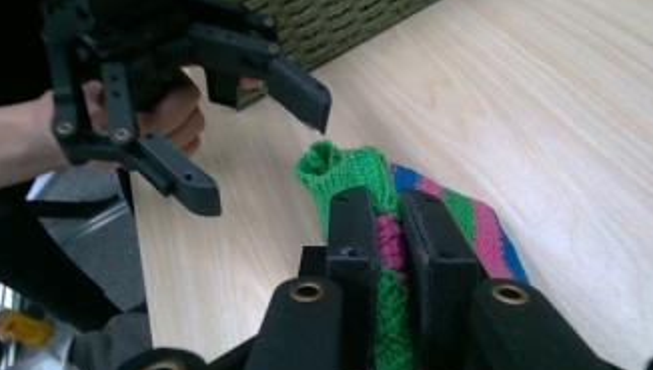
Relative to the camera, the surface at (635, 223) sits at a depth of 214 mm.
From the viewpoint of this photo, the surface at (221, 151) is 359 mm away.
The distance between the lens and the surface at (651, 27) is 279 mm.
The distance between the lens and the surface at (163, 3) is 229 mm.
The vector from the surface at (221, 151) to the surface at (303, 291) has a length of 304 mm.
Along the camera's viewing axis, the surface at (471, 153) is 273 mm out.
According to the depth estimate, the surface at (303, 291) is 70 mm from the camera.
